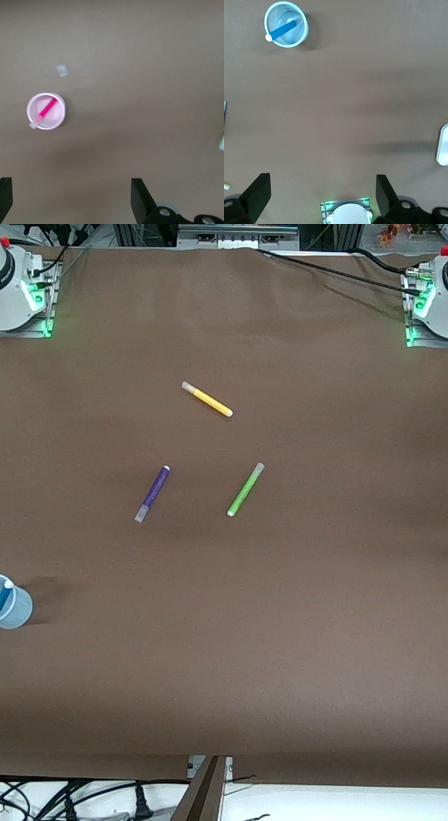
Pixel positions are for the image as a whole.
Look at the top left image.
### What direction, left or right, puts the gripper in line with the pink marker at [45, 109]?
Left

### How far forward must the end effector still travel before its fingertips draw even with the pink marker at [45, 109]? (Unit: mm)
386 mm

